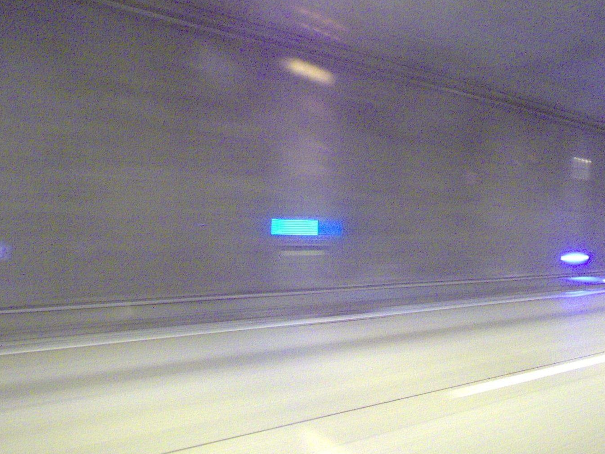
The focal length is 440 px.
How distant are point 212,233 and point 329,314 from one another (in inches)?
102

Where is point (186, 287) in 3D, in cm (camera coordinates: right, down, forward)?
(-207, 104, 810)

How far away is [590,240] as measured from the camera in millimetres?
14788

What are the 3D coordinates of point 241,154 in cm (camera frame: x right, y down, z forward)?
(-116, -132, 851)

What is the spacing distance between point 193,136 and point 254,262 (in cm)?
252

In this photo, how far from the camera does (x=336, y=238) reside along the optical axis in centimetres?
959

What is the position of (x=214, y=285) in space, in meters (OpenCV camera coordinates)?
(-1.64, 1.06, 8.37)

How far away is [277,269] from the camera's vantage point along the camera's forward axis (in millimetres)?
8949

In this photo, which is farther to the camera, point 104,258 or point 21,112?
point 104,258

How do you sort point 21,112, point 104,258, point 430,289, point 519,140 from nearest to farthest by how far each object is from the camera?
point 21,112 → point 104,258 → point 430,289 → point 519,140

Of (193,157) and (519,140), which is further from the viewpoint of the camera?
(519,140)

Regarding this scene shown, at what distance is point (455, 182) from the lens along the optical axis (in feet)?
37.0

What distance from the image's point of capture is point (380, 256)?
10.2 meters

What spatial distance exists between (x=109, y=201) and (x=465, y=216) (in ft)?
27.9

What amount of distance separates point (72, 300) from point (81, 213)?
52.6 inches

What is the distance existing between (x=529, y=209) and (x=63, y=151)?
11951 millimetres

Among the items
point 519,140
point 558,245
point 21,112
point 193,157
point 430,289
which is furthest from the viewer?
point 558,245

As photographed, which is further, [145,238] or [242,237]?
[242,237]

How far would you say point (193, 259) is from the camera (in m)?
8.16

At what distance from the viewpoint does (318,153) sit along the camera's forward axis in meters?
9.32

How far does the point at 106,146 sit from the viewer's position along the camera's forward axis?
7367mm

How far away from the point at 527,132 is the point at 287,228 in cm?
833

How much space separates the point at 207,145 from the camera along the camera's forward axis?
8.18 m
